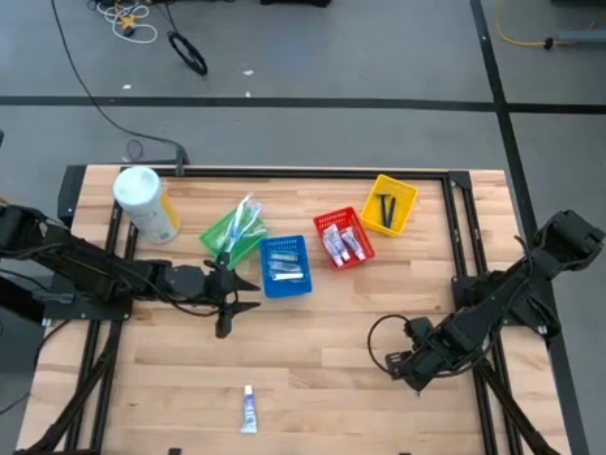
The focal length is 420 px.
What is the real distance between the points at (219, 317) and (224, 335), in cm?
3.9
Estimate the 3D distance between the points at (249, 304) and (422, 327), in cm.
38.0
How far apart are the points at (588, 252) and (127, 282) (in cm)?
79.9
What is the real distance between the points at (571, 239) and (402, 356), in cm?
39.5
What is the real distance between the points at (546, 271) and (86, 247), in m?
0.772
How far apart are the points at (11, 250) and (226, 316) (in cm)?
39.2
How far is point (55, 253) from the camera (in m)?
0.694
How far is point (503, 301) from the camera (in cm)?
69.7
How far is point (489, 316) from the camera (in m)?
0.713
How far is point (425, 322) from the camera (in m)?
0.913
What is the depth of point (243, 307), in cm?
88.4
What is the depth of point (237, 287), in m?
0.932
